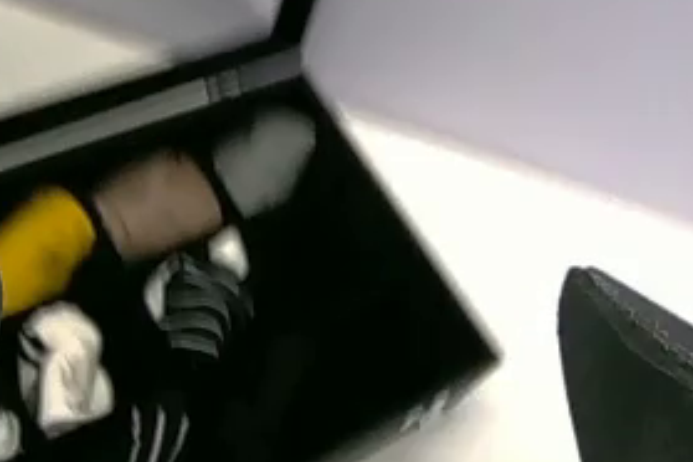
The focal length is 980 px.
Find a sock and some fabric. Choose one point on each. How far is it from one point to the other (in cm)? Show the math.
Sock: pixel (63, 383), depth ≈ 53.1 cm
Fabric: pixel (40, 247), depth ≈ 57.4 cm
Difference in the image plane ≈ 7.5 cm
Depth difference = 57.4 - 53.1 = 4.3 cm
Total distance = √(difference in the image plane² + depth difference²) = √(7.5² + 4.3²) = 8.6 cm
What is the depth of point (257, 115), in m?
0.671
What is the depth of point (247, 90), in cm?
65.0
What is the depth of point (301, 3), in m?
0.637
